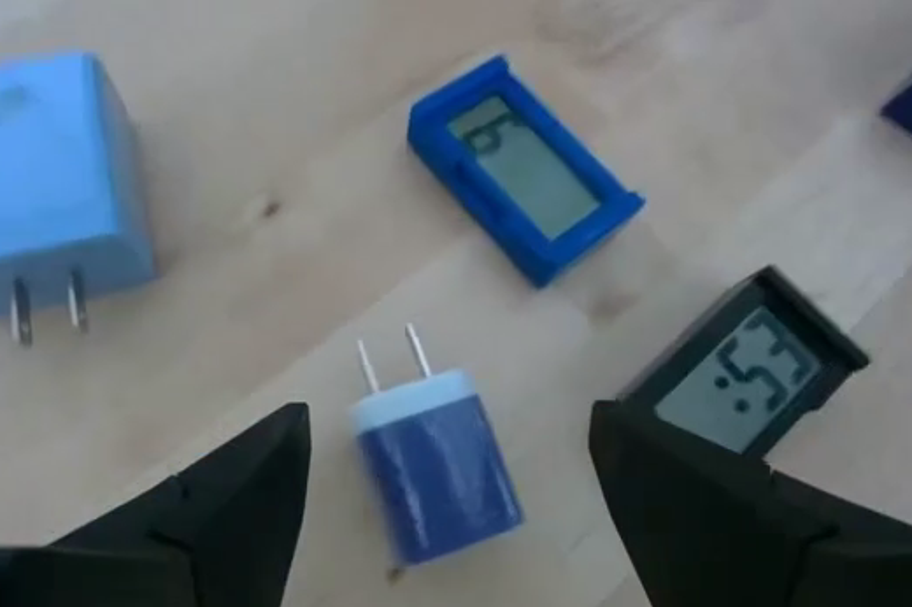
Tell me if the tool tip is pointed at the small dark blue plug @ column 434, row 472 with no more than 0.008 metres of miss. No
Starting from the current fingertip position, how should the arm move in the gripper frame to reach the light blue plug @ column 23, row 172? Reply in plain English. That's 0.099 metres left, 0.043 metres up and 0.041 metres forward.
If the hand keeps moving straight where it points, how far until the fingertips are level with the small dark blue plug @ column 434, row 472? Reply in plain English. Approx. 0.009 metres.
